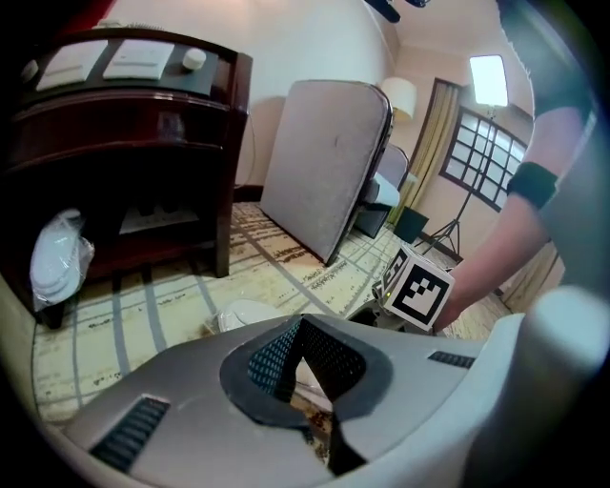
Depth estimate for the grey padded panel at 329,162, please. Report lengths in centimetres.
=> 44.6
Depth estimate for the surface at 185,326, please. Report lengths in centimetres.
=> 21.2
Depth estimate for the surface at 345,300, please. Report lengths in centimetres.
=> 41.5
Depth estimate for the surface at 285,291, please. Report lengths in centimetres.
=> 38.3
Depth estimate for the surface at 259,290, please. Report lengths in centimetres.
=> 35.8
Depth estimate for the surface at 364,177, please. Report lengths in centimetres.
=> 38.6
